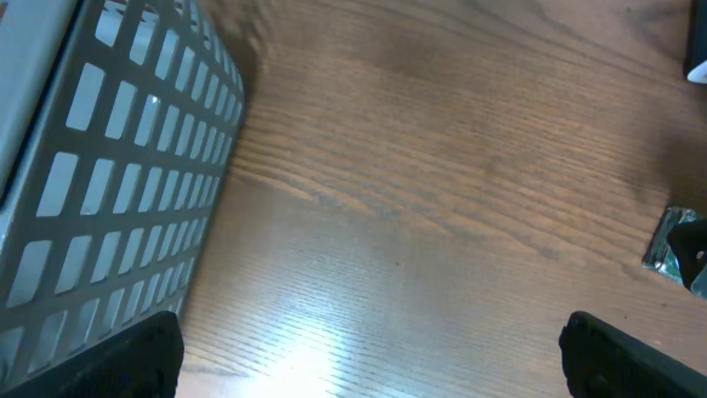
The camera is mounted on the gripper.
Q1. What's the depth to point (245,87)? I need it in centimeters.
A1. The camera is 39.3 centimetres from point (245,87).

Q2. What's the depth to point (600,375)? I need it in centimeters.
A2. The camera is 7.5 centimetres from point (600,375).

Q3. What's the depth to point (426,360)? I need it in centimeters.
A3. The camera is 37.4 centimetres from point (426,360).

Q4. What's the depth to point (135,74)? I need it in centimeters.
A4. The camera is 18.8 centimetres from point (135,74).

